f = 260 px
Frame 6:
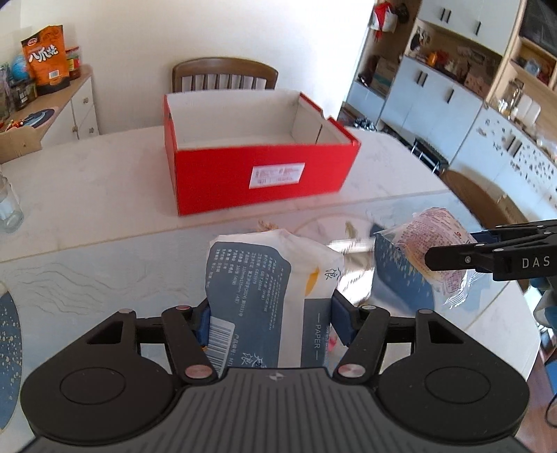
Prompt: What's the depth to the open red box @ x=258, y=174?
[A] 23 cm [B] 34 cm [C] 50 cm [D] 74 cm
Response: B

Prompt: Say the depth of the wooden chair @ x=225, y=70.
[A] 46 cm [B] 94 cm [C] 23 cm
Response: B

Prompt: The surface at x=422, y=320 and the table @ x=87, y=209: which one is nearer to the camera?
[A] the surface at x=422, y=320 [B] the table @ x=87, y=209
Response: A

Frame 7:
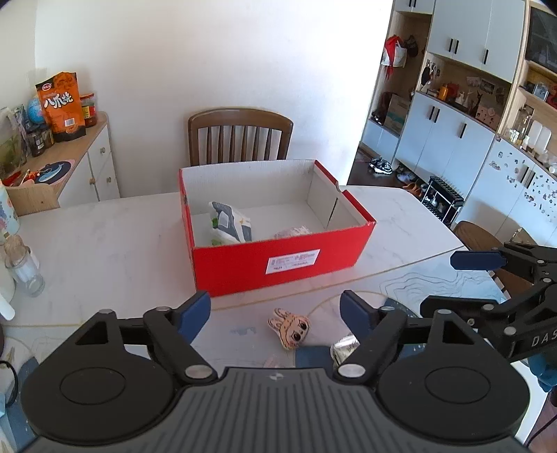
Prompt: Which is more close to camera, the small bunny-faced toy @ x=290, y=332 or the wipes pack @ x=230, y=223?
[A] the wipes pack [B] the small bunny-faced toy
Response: B

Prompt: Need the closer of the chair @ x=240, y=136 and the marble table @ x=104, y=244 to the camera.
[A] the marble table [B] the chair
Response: A

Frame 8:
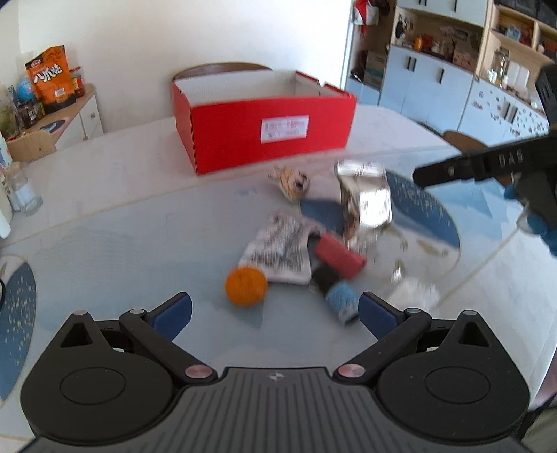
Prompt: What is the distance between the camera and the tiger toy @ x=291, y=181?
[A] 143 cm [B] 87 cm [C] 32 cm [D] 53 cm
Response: C

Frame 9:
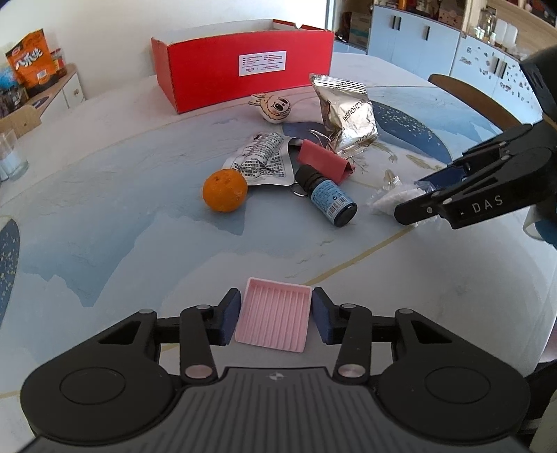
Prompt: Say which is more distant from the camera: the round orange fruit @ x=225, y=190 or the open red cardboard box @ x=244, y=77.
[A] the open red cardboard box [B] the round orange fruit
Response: A

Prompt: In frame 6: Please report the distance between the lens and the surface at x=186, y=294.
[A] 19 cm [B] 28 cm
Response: B

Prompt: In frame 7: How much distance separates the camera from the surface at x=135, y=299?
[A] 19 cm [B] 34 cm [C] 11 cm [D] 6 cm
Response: B

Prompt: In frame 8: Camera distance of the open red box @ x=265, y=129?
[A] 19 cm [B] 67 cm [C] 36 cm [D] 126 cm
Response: C

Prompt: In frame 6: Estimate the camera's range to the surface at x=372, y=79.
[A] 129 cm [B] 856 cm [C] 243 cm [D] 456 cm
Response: C

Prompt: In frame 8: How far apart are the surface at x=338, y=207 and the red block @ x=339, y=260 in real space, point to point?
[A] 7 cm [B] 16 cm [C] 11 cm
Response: C

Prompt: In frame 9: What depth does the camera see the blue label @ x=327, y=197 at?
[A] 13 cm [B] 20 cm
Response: B

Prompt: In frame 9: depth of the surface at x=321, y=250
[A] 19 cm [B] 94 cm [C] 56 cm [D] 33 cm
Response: A

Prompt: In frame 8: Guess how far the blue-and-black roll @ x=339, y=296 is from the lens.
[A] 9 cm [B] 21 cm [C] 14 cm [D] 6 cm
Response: B

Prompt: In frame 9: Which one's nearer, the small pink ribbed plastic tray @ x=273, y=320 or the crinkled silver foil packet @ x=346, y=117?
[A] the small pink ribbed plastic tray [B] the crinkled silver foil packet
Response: A

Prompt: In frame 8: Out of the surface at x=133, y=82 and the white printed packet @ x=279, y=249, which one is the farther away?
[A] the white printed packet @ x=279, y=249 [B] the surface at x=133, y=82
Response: B

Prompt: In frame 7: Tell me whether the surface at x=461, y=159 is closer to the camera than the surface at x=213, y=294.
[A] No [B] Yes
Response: A

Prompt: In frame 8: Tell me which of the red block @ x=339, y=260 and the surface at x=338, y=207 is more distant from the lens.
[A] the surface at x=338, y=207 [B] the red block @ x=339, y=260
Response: A

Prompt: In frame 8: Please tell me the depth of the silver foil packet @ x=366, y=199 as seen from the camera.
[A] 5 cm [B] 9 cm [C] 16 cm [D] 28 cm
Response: D

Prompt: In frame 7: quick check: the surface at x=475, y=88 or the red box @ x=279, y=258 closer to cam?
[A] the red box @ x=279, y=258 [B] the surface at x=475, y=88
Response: A

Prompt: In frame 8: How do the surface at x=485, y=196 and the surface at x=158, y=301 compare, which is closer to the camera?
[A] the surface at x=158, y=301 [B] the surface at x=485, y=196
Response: A

